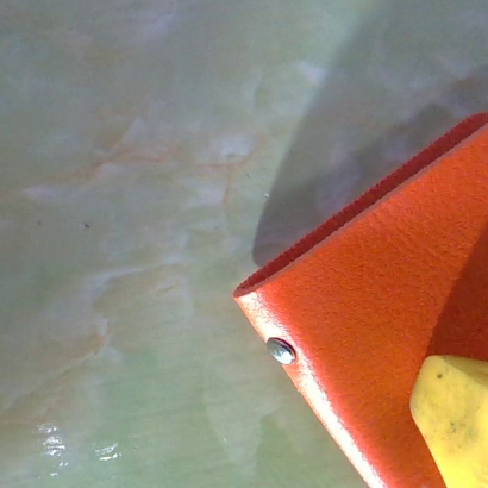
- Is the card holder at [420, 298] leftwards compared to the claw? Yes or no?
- No.
